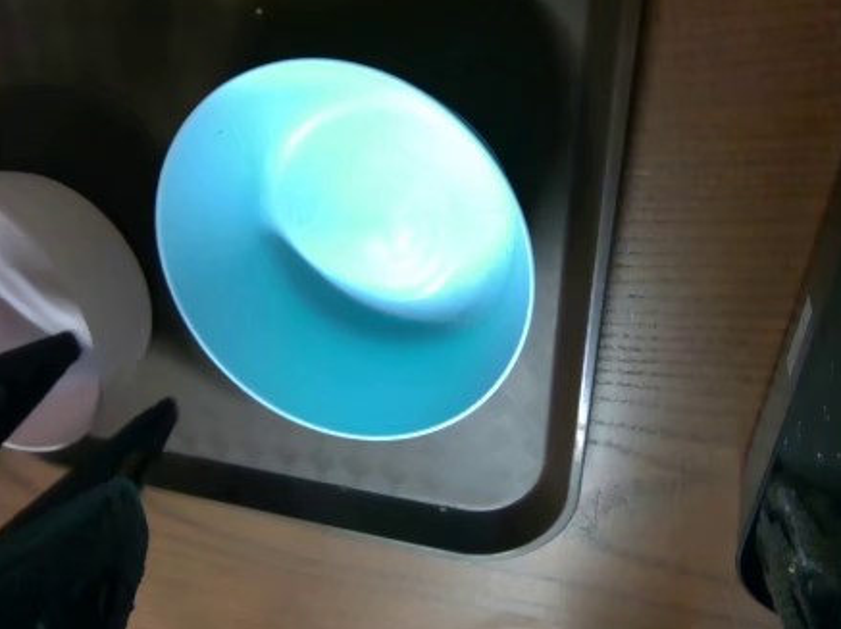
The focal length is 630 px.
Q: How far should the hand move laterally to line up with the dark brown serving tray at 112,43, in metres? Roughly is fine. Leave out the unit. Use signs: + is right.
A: -0.12
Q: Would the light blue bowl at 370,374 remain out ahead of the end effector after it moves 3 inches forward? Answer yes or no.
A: Yes
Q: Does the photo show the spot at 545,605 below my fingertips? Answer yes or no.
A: Yes
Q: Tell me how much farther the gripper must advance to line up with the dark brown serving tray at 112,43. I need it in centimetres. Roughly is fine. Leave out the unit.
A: 17
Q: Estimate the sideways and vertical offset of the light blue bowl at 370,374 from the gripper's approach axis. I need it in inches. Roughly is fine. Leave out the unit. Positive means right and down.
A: (-1, 2)
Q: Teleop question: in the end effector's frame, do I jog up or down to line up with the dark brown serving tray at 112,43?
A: up
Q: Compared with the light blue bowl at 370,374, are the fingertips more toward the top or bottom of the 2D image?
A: Bottom
